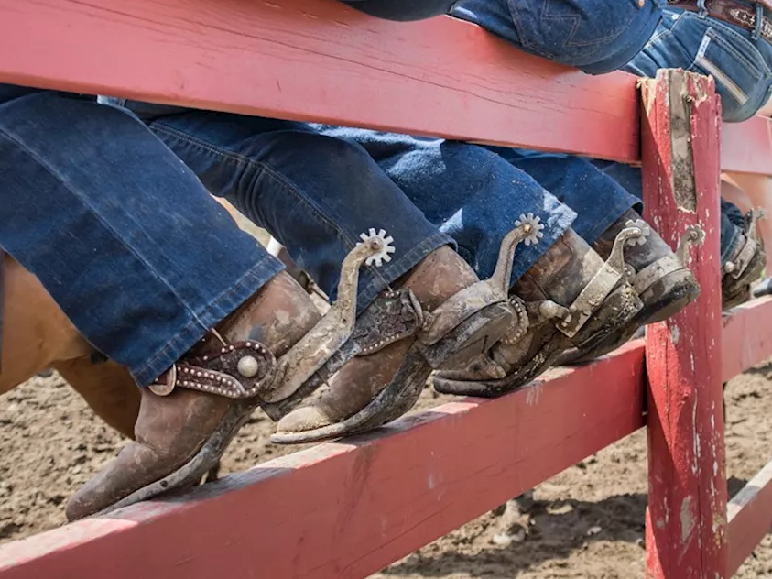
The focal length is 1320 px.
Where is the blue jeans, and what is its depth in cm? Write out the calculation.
Position in the image: (299, 189)
Edge pixels: (129, 101), (425, 256)
Span in the image = sqrt((425 - 129)^2 + (256 - 101)^2) = 334 px
Physical span: about 41.7 cm
Distance = focal length * physical span / span in the image = 1320 * 41.7 / 334 = 164.8 cm
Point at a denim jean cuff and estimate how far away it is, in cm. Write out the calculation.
Position in the image: (204, 322)
Edge pixels: (135, 380), (277, 259)
Span in the image = sqrt((277 - 135)^2 + (380 - 259)^2) = 187 px
Physical span: about 19.2 cm
Distance = focal length * physical span / span in the image = 1320 * 19.2 / 187 = 135.5 cm
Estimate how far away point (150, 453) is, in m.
1.370
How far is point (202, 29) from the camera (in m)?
1.282
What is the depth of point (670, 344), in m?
2.174
